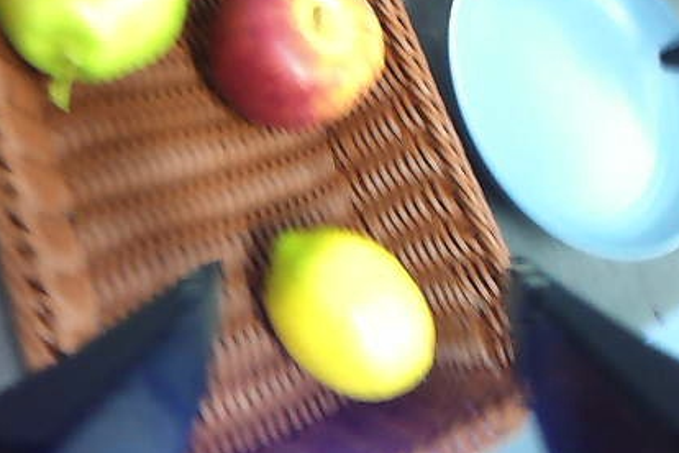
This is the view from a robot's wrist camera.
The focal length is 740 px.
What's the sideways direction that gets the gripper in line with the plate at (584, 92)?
Right
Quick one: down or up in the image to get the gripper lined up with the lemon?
Down
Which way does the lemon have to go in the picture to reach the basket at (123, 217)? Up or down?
Up
